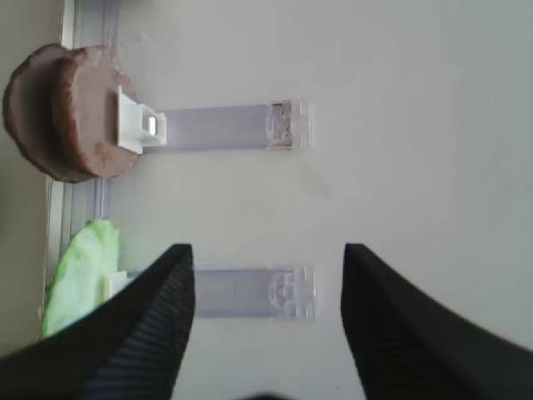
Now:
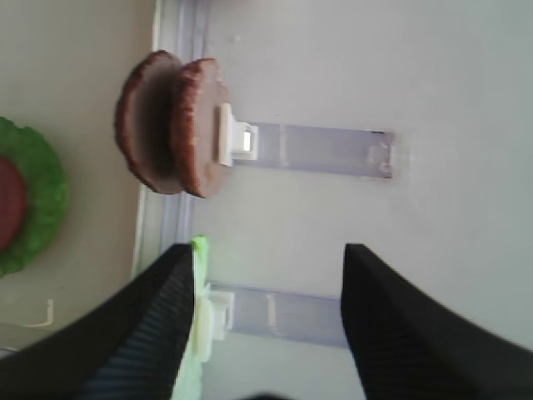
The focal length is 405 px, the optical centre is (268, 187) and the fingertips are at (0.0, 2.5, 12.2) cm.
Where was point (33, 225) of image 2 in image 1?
out of view
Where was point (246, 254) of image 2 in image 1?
[162, 238]
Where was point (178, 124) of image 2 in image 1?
[58, 101]
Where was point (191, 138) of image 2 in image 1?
[71, 113]
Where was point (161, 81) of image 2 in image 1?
[49, 68]
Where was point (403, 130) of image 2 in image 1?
[299, 99]
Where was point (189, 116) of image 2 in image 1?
[67, 91]
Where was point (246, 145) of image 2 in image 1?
[151, 129]
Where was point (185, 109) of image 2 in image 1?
[63, 85]
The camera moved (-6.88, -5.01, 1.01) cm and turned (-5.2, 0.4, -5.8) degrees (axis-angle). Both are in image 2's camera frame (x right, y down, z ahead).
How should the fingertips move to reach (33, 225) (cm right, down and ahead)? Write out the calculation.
Same point in image 1: out of view, so can't triangulate
Depth by eye ≈ 30.9 cm
Right of the camera ≈ -17.7 cm
Down from the camera ≈ 2.9 cm
Offset = (right, down, depth) - fingertips = (-17.7, 2.9, 30.9) - (0.0, 2.5, 12.2) = (-17.7, 0.4, 18.7) cm
Is that point where the fingertips would close? no
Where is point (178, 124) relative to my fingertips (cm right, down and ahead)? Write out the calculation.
Same point in image 1: (58, 101)
Lens distortion: small
With the camera's turn undone = (58, 101) rotated by (5.2, -0.4, 5.8) degrees = (61, 40)
Disparity in x = 61 - 178 = -117 px
Pixels from centre = 61 - 268 = -207 px
Depth = (focal length × move right - pixels from centre × move ahead) / disparity = (405 × (-6.88) - (-207) × 1.01) / (-117) = (-2786.4 - (-209.07)) / (-117) = -2577.33 / (-117) = 22.0 cm
Right of the camera = (x - centre x) × depth / focal length = (178 - 268) × 22.0 / 405 = -4.9 cm
Down from the camera = (y - centre y) × depth / focal length = (124 - 187) × 22.0 / 405 = -3.4 cm
Offset = (right, down, depth) - fingertips = (-4.9, -3.4, 22.0) - (0.0, 2.5, 12.2) = (-4.9, -5.9, 9.8) cm
Is that point where the fingertips would close? no
